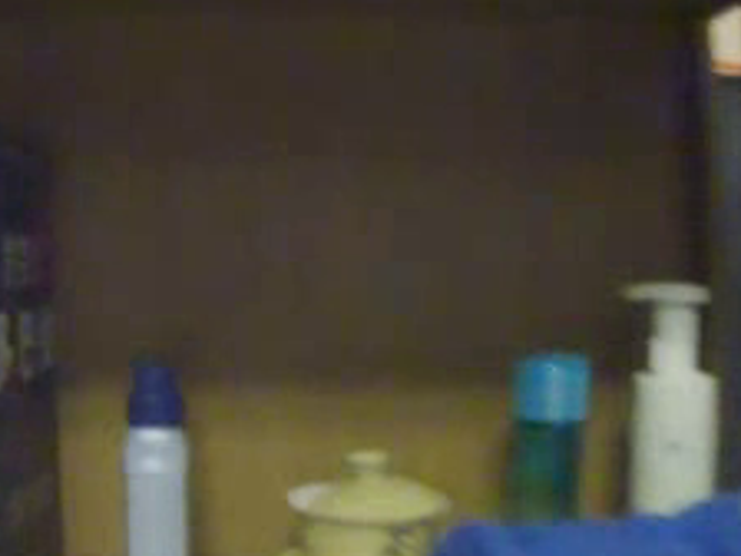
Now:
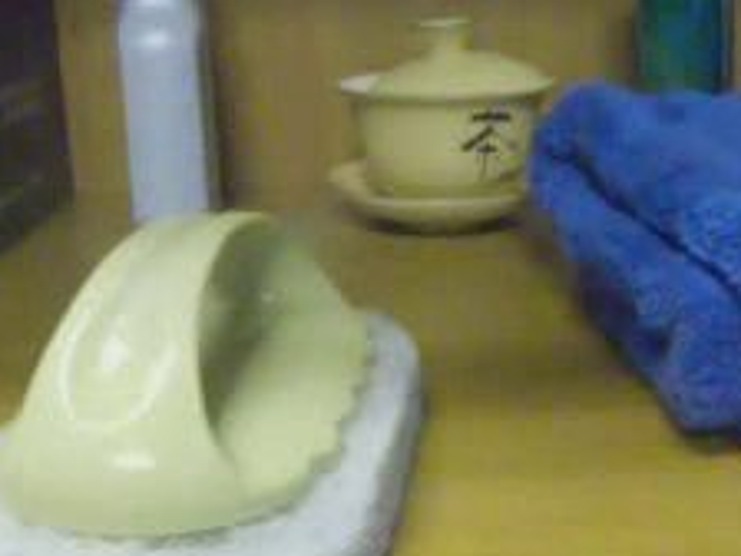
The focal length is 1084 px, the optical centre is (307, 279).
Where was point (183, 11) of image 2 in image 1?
[173, 442]
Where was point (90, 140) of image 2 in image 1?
[82, 516]
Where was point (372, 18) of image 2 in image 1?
[307, 423]
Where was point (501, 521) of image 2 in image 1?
out of view
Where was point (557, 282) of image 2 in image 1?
out of view
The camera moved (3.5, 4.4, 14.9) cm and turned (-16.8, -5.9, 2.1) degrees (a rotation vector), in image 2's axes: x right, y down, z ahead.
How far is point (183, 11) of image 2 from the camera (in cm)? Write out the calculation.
In image 1: (173, 442)
Lens distortion: too large to triangulate
Estimated depth ≈ 38.4 cm
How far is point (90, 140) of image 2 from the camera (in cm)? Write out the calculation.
In image 1: (82, 516)
Lens distortion: too large to triangulate
Estimated depth ≈ 48.8 cm
